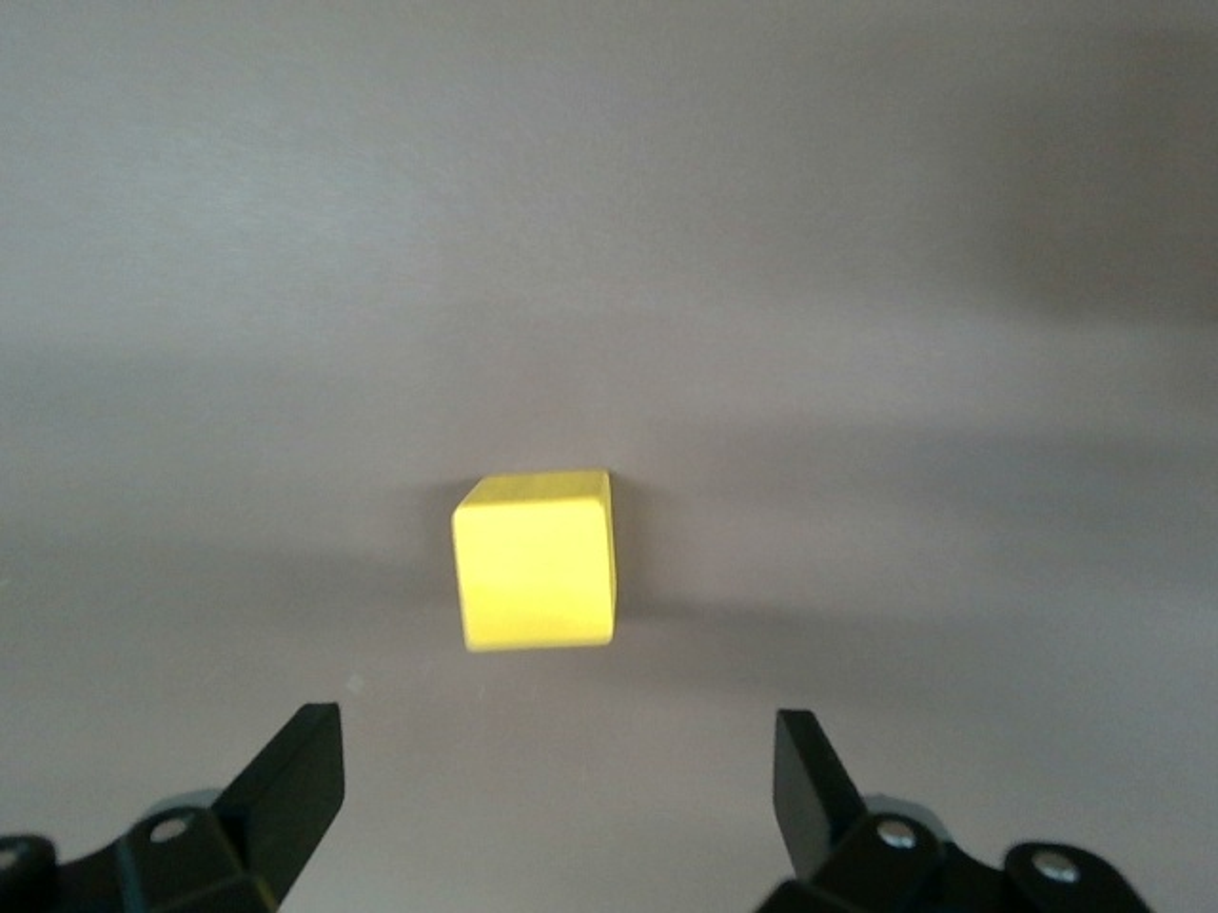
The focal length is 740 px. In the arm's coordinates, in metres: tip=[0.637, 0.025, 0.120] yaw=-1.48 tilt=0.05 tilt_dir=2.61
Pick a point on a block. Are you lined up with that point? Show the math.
Block: at (537, 560)
Where the gripper would land: (585, 605)
Gap right in the picture ≈ -0.015 m
Gap up in the picture ≈ 0.016 m
Picture right, in the arm's axes = (cos(yaw), sin(yaw)) = (cos(-1.48), sin(-1.48)) = (0.091, -0.996)
Picture up, in the arm's axes = (-sin(yaw), cos(yaw)) = (0.996, 0.091)
Move = gap right × picture right + gap up × picture up = -0.015 × (0.091, -0.996) + 0.016 × (0.996, 0.091) = (0.015, 0.016) m
Target = tip + move = (0.637, 0.025) + (0.015, 0.016) = (0.652, 0.041) m
Distance to move = √(0.015² + 0.016²) = 0.022 m
Lined up (within 0.02 m)? 0.022 ≥ 0.02, so no
